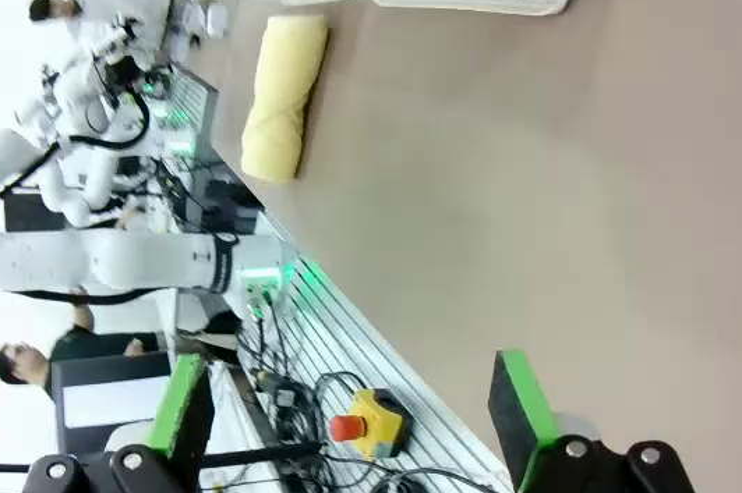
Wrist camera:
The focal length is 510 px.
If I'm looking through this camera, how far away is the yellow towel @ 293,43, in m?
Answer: 0.594
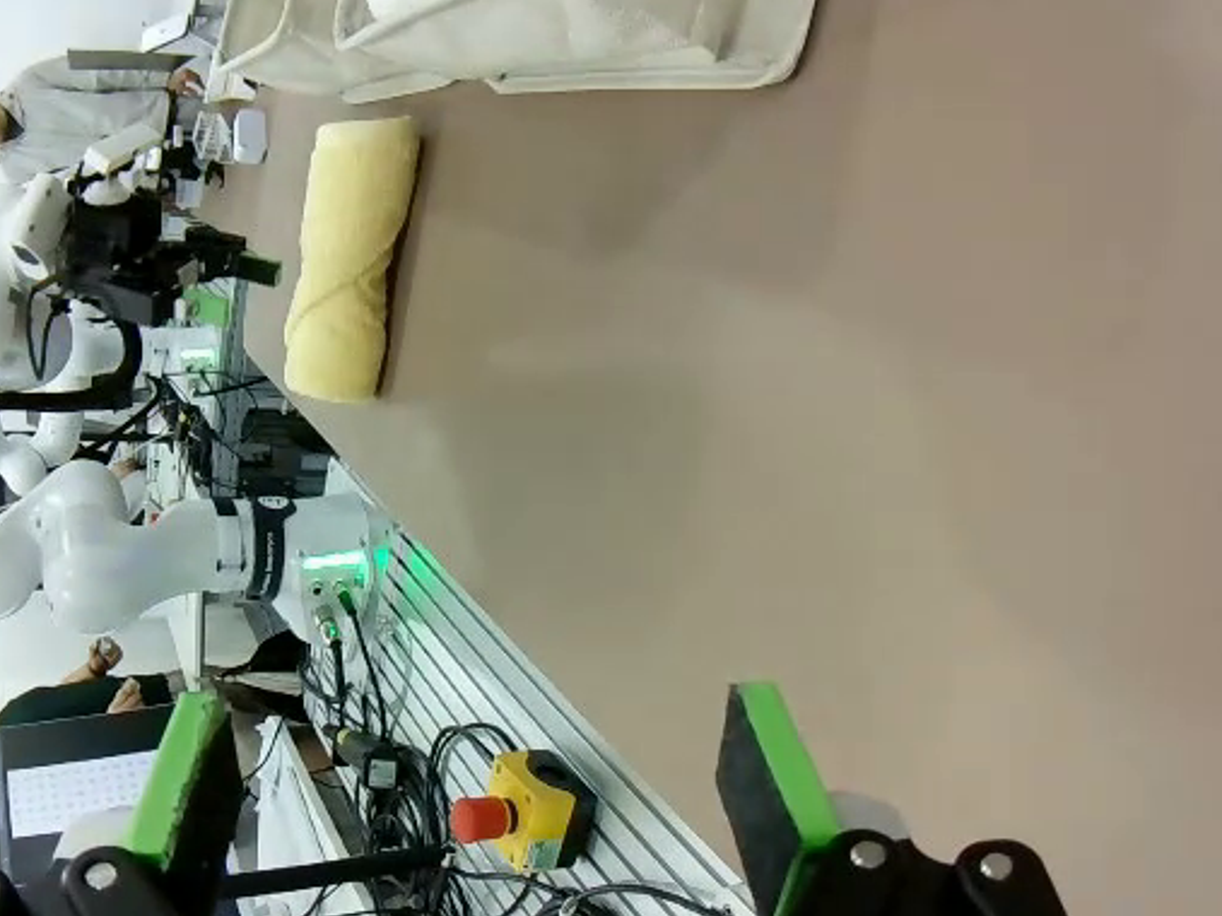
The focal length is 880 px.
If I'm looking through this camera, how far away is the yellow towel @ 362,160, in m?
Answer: 0.605
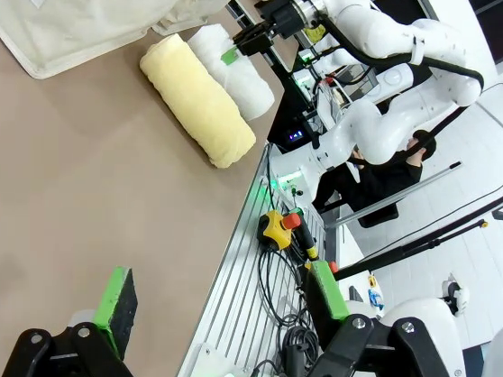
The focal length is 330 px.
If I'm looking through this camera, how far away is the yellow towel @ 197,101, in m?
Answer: 0.458
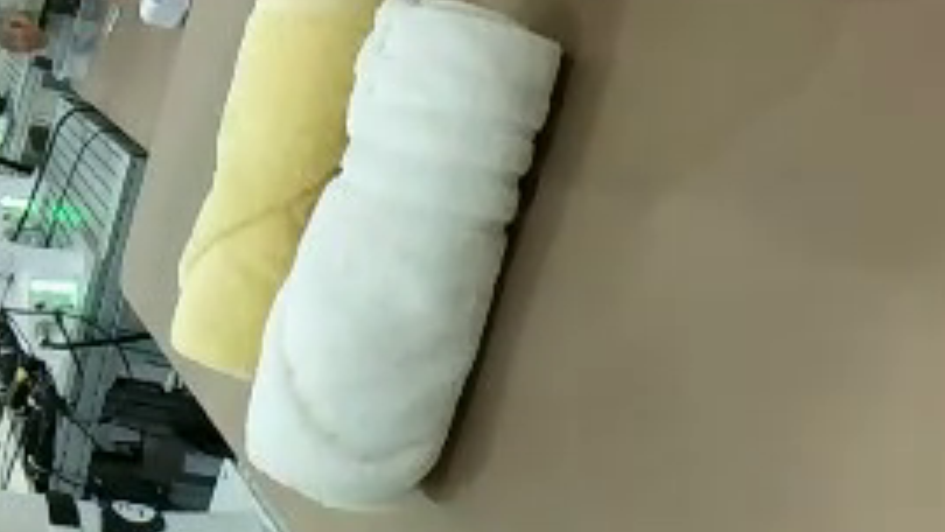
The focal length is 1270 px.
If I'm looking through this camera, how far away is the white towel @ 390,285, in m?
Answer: 0.492
